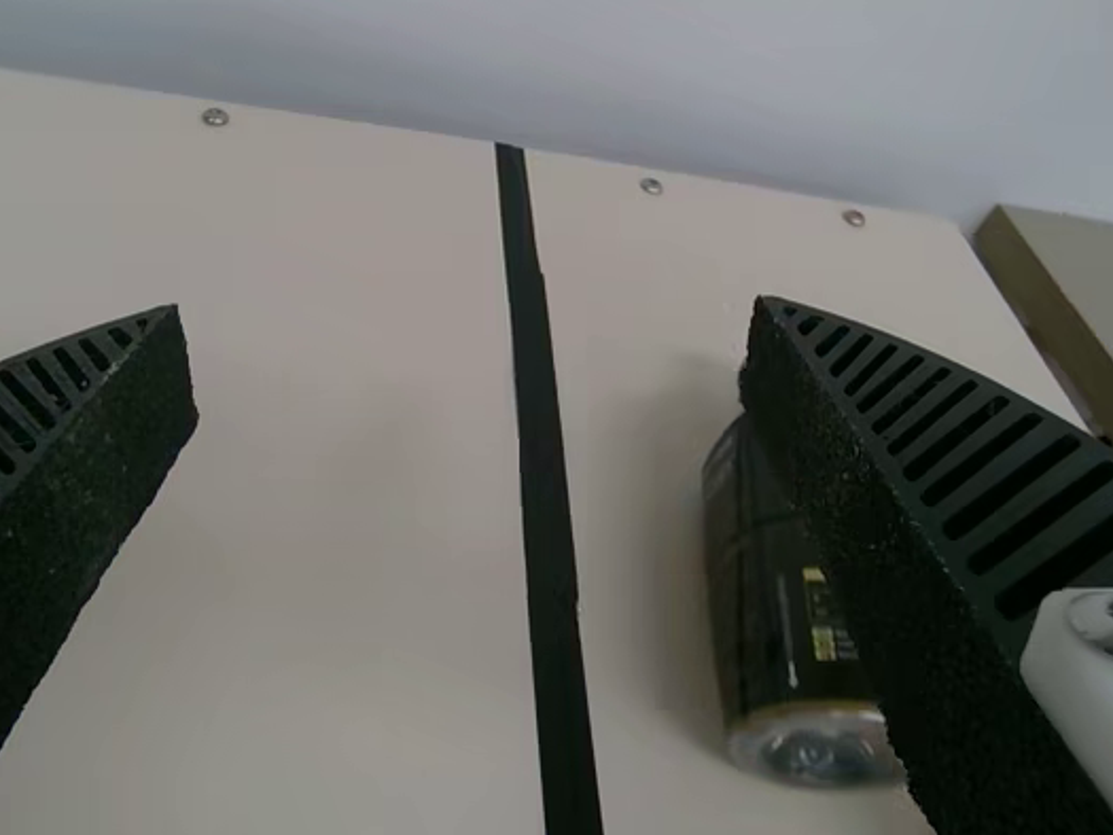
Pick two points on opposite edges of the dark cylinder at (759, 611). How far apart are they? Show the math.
True size ≈ 12.0 cm
Opposite edges: (705, 462), (824, 786)
Size in pixels = √((824 − 705)² + (786 − 462)²) = 345 px
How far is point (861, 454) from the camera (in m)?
0.087
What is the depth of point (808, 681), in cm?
24.2
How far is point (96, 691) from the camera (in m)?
0.255
